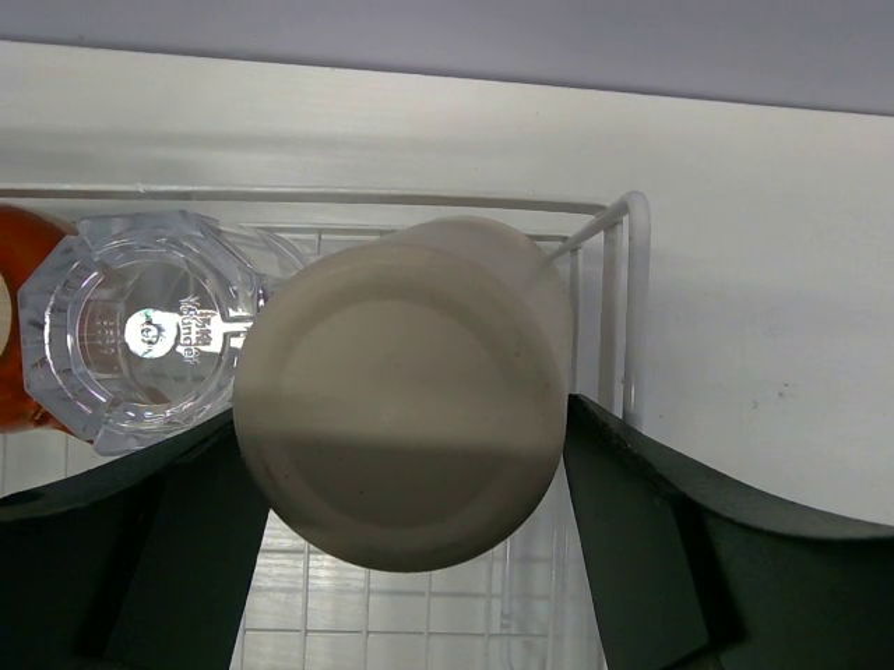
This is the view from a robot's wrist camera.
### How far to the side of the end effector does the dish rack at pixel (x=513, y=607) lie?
Centering the tool tip on the dish rack at pixel (x=513, y=607) calls for a sideways translation of 4.1 centimeters to the right.

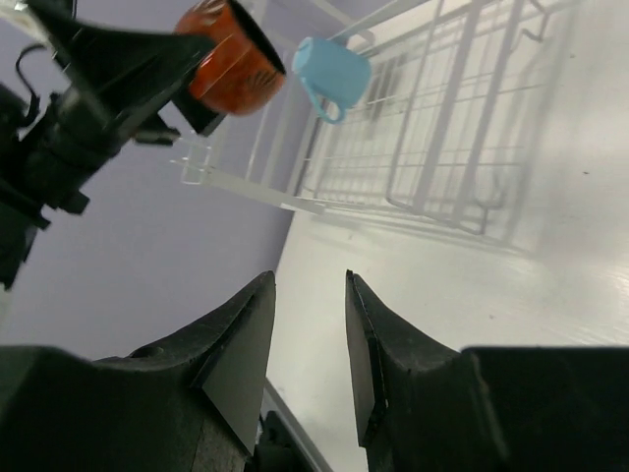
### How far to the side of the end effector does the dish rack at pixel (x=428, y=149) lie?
Centering the tool tip on the dish rack at pixel (x=428, y=149) calls for a sideways translation of 14.3 centimeters to the right.

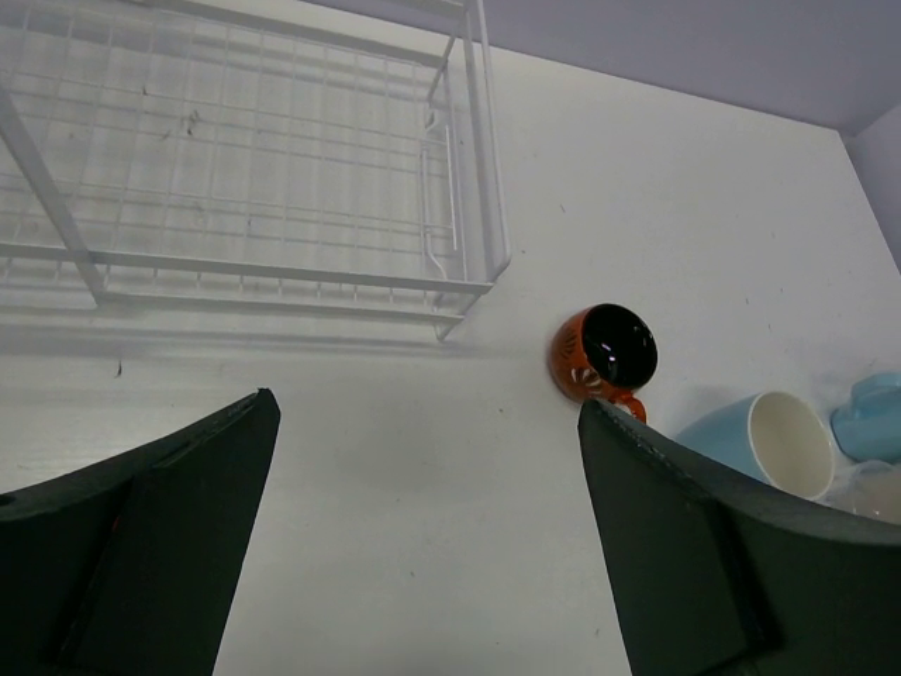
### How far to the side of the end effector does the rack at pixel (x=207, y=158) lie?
Centering the tool tip on the rack at pixel (x=207, y=158) calls for a sideways translation of 19.4 centimeters to the left.

